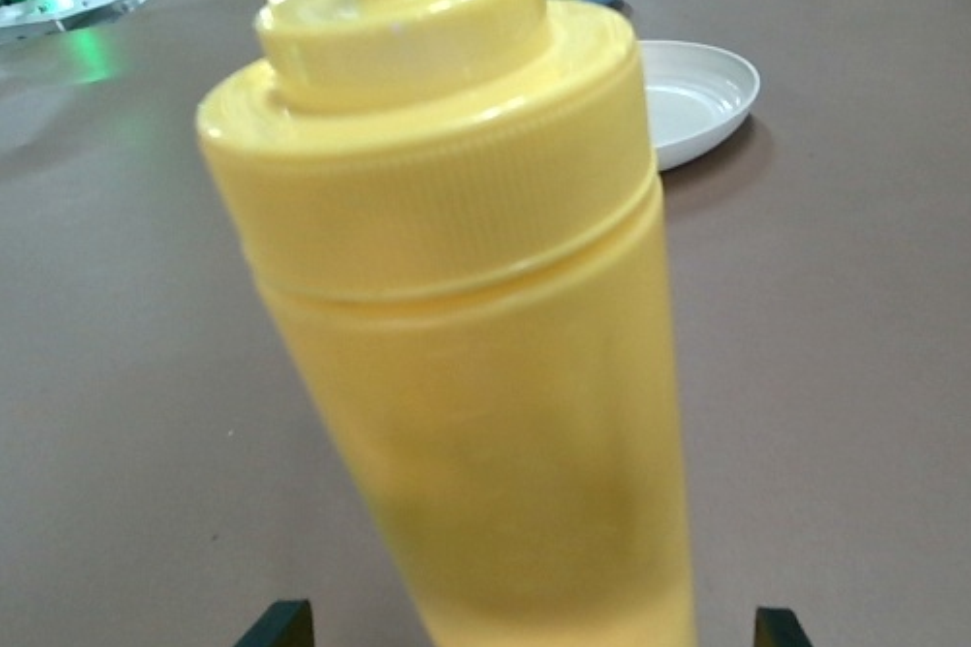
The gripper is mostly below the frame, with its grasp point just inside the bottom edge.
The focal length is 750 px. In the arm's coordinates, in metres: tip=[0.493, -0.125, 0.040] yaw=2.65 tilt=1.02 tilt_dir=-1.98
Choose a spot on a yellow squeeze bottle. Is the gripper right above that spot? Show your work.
Yellow squeeze bottle: pixel (433, 159)
Going straight down, the gripper lands at: (540, 624)
Gap right in the picture ≈ 0.010 m (as if seen from straight overhead; perspective puts the point's pixel left of the landing spot)
Gap up in the picture ≈ -0.014 m (as if seen from straight overhead; perspective puts the point's pixel above the landing spot)
Picture right, in the arm's axes = (cos(yaw), sin(yaw)) = (cos(2.65), sin(2.65)) = (-0.882, 0.472)
Picture up, in the arm's axes = (-sin(yaw), cos(yaw)) = (-0.472, -0.882)
Move = gap right × picture right + gap up × picture up = 0.010 × (-0.882, 0.472) + (-0.014) × (-0.472, -0.882) = (-0.002, 0.017) m
Goal = tip + move = (0.493, -0.125) + (-0.002, 0.017) = (0.491, -0.108) m
Distance to move = √((-0.002)² + 0.017²) = 0.017 m
Lined up (within 0.02 m)? 0.017 < 0.02, so yes
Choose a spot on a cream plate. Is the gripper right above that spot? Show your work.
Cream plate: pixel (698, 86)
Going straight down, the gripper lands at: (540, 624)
Gap right in the picture ≈ 0.086 m
Gap up in the picture ≈ 0.412 m
Picture right, in the arm's axes = (cos(yaw), sin(yaw)) = (cos(2.65), sin(2.65)) = (-0.882, 0.472)
Picture up, in the arm's axes = (-sin(yaw), cos(yaw)) = (-0.472, -0.882)
Move = gap right × picture right + gap up × picture up = 0.086 × (-0.882, 0.472) + 0.412 × (-0.472, -0.882) = (-0.270, -0.323) m
Goal = tip + move = (0.493, -0.125) + (-0.270, -0.323) = (0.223, -0.448) m
Distance to move = √((-0.270)² + (-0.323)²) = 0.421 m
Lined up (within 0.02 m)? 0.421 ≥ 0.02, so no
